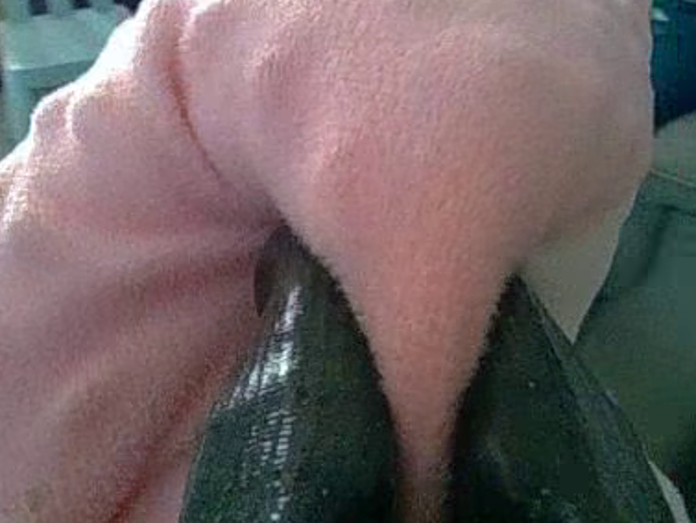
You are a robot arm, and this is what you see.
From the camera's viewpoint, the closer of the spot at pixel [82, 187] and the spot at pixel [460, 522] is the spot at pixel [460, 522].
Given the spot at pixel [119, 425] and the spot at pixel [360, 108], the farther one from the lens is the spot at pixel [119, 425].
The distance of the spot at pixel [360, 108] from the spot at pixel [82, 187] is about 5 cm.
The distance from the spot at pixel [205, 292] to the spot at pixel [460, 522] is 5 cm.
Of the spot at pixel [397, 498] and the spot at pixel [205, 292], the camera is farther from the spot at pixel [205, 292].
